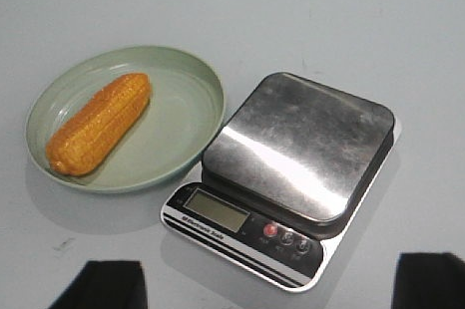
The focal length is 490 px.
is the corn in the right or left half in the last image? Left.
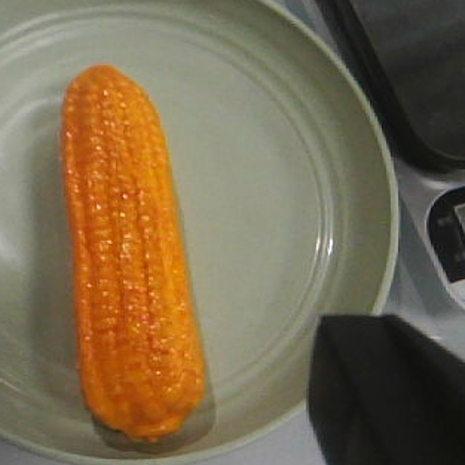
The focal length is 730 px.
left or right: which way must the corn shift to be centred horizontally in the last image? Right.
